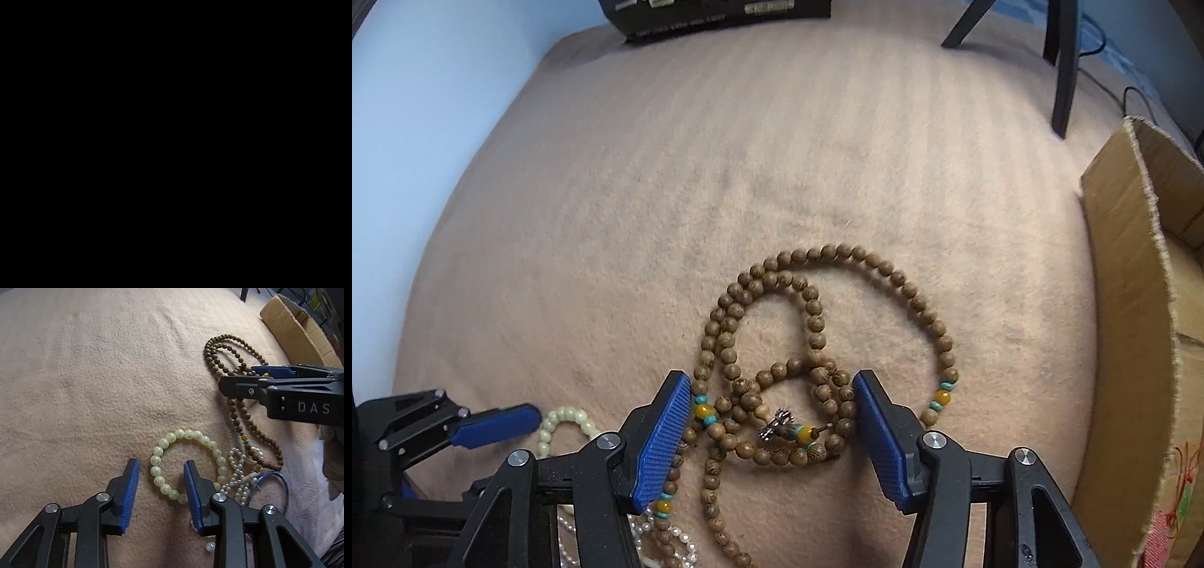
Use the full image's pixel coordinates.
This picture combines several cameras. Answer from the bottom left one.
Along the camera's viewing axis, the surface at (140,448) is 5 inches out.
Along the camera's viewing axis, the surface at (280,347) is 9 inches out.
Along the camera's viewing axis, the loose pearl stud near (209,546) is 4 inches out.
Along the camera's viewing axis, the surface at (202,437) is 5 inches out.
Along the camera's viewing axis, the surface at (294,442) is 7 inches out.
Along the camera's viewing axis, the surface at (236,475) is 5 inches out.
